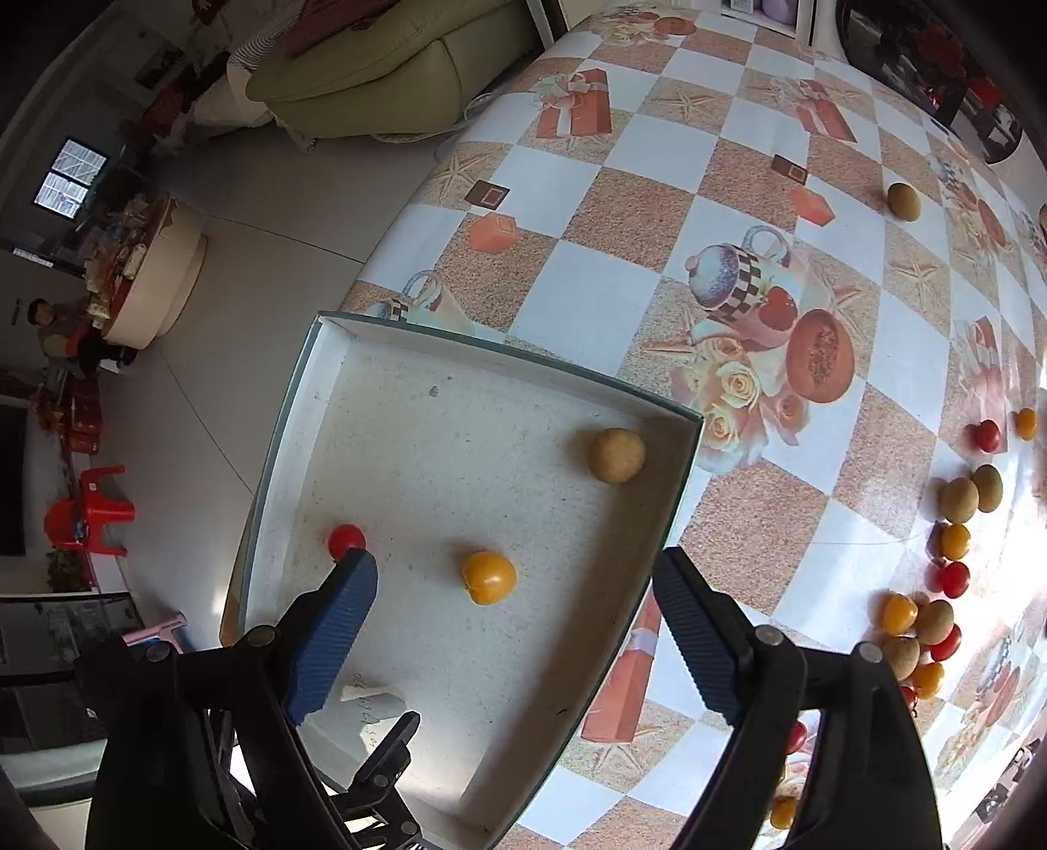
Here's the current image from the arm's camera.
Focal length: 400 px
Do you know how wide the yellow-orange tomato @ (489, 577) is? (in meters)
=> Something like 0.023 m.
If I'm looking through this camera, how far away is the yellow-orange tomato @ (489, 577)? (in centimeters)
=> Estimated at 16.7 cm.
